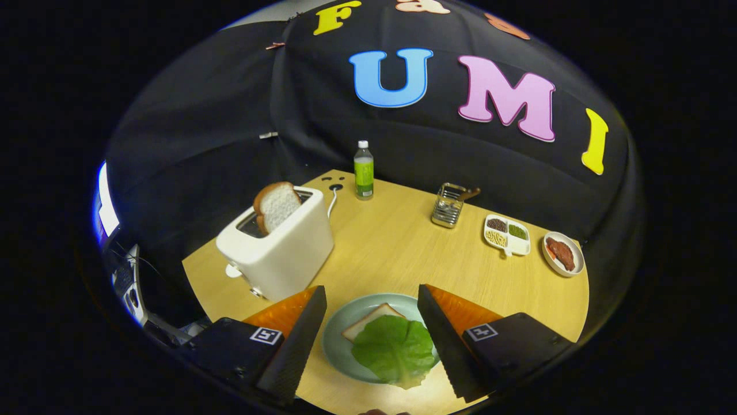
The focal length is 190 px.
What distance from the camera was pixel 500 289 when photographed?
1.047ft

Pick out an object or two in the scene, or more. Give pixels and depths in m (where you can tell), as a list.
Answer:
- brown crust (264, 199): 0.255 m
- light wooden table (397, 248): 0.454 m
- green label (363, 170): 0.576 m
- white two-slot toaster (279, 248): 0.250 m
- wire metal holder (448, 206)
- round pale green plate (339, 345): 0.226 m

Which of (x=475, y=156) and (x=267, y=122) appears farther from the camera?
(x=267, y=122)

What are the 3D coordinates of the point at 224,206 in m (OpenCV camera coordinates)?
(-0.749, -0.053, 0.732)

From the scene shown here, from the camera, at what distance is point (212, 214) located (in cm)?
67.8

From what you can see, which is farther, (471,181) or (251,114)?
(251,114)

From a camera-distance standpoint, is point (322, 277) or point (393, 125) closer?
point (322, 277)

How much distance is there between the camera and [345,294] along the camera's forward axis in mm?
342

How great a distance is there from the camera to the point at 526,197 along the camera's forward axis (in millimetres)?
528

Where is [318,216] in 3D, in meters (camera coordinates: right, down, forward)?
(-0.104, 0.003, 0.341)

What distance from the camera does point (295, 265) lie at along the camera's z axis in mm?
294

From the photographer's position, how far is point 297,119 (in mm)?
810

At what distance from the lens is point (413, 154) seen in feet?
2.21

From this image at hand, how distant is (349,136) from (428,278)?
0.71 meters

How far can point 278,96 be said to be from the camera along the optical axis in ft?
2.34

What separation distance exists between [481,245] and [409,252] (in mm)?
202

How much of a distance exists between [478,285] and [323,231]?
35.6 cm

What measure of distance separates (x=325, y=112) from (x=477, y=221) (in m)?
0.81
